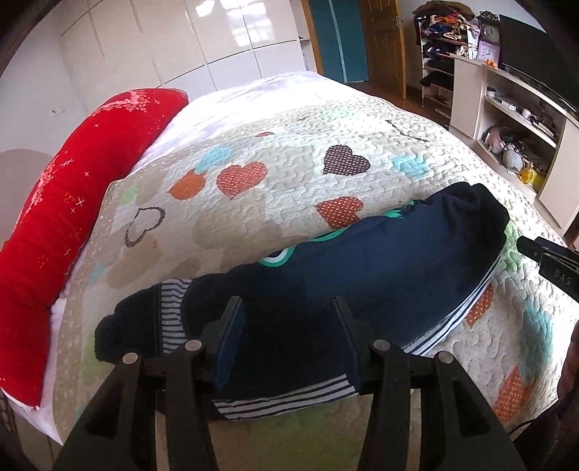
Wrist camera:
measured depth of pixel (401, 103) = 172.9 cm
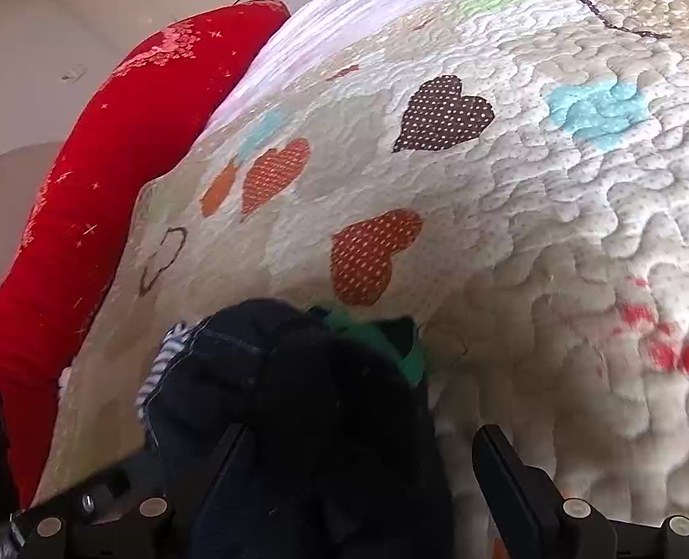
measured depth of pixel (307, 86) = 46.0 cm
